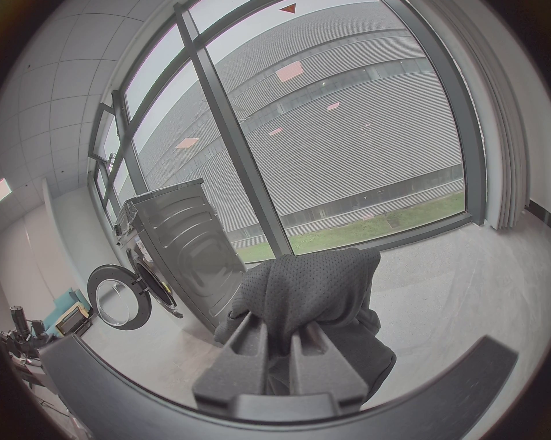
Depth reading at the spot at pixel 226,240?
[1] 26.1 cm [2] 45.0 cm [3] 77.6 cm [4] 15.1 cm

[3]

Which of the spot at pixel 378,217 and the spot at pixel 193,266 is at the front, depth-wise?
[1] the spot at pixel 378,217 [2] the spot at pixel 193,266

[2]

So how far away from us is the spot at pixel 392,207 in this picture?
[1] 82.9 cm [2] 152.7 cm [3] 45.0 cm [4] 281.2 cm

[1]

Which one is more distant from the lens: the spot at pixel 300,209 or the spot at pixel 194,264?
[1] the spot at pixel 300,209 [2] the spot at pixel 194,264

[1]

